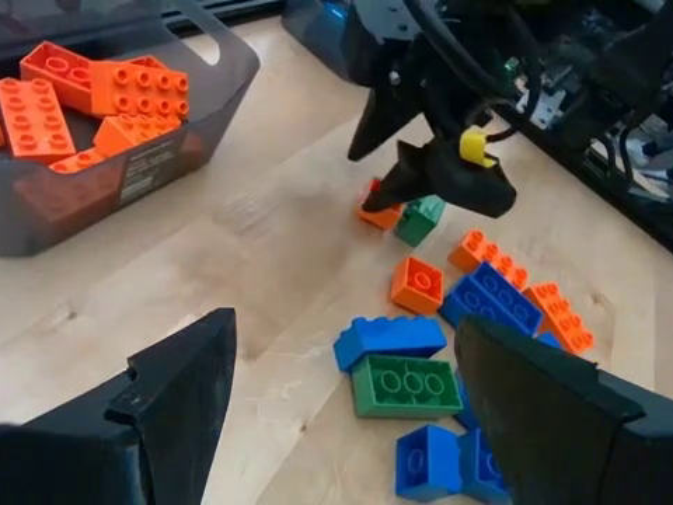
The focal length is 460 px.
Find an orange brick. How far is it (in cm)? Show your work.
Pixel: (418, 281)
Edge pixels: (394, 275), (440, 298)
Apparent size = √((440 − 394)² + (298 − 275)²) = 51 px
Actual size ≈ 3.7 cm
Depth = focal length × actual size ÷ apparent size = 460 × 3.7 ÷ 51 = 33.4 cm
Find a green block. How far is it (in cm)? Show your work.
Pixel: (405, 386)
Edge pixels: (407, 358), (407, 417)
Apparent size = 417 − 358 = 59 px
Actual size ≈ 3.5 cm
Depth = focal length × actual size ÷ apparent size = 460 × 3.5 ÷ 59 = 27.3 cm
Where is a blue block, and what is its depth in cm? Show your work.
Pixel: (428, 453)
Edge pixels: (397, 463), (457, 463)
Apparent size = 457 − 397 = 60 px
Actual size ≈ 3.4 cm
Depth = focal length × actual size ÷ apparent size = 460 × 3.4 ÷ 60 = 26.1 cm
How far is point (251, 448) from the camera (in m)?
0.237
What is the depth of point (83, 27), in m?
0.325
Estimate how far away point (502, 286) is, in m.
0.368
